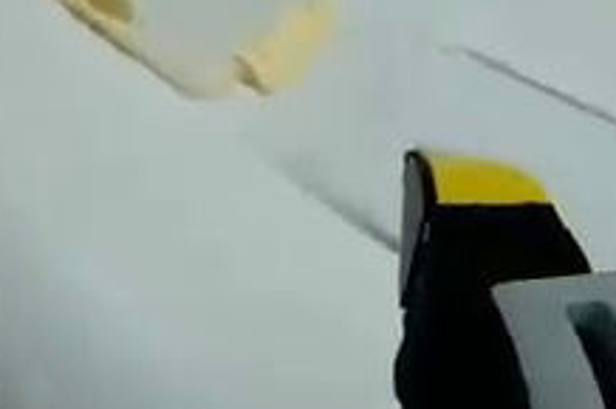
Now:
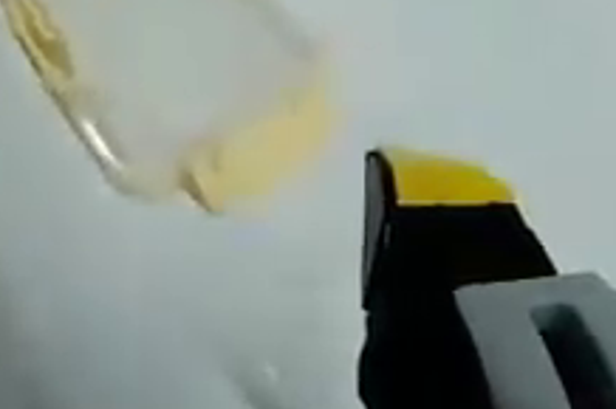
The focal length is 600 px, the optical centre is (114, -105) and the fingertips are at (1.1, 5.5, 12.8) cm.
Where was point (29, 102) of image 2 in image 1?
[96, 52]
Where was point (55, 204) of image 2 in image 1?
[140, 115]
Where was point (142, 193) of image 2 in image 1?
[206, 93]
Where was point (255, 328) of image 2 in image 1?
[324, 159]
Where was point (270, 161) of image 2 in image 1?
[301, 50]
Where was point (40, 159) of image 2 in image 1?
[115, 88]
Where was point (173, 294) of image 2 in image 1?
[254, 152]
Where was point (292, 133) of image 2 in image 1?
[311, 28]
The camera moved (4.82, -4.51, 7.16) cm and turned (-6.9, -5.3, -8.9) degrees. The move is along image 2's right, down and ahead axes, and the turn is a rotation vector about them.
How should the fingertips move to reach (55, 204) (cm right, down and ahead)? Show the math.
Same point in image 1: (140, 115)
Lens distortion: too large to triangulate
Depth by eye ≈ 21.0 cm
Right of the camera ≈ -2.3 cm
Down from the camera ≈ 12.0 cm
From the fingertips = (right, down, depth) − fingertips = (-2.3, 12.0, 21.0) − (1.1, 5.5, 12.8) = (-3.4, 6.5, 8.2) cm
If I closed now, would that point be between the fingertips? no
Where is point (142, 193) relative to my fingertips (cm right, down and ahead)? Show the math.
Same point in image 1: (206, 93)
Lens distortion: too large to triangulate
Depth by eye ≈ 21.0 cm
Right of the camera ≈ 1.1 cm
Down from the camera ≈ 11.5 cm
From the fingertips = (right, down, depth) − fingertips = (1.1, 11.5, 21.0) − (1.1, 5.5, 12.8) = (0.0, 6.0, 8.2) cm
If I closed now, would that point be between the fingertips? no
